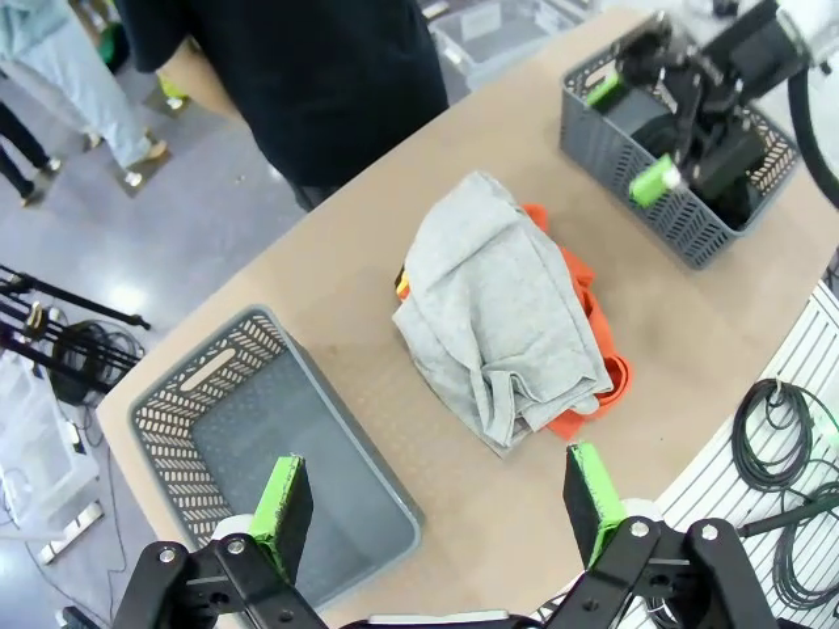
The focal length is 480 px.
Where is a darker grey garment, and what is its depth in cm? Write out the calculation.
Location: (490, 321)
Edge pixels: (436, 203), (544, 424)
Size in the image = √((544 − 436)² + (424 − 203)²) = 246 px
Physical size ≈ 26.5 cm
Distance from the camera = focal length × physical size ÷ size in the image = 480 × 26.5 ÷ 246 = 51.7 cm
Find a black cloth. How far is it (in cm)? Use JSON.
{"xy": [331, 79], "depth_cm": 61.4}
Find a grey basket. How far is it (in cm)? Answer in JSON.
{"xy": [249, 400], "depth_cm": 58.7}
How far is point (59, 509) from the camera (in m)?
1.493
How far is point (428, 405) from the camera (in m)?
0.560
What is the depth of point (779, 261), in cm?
54.7
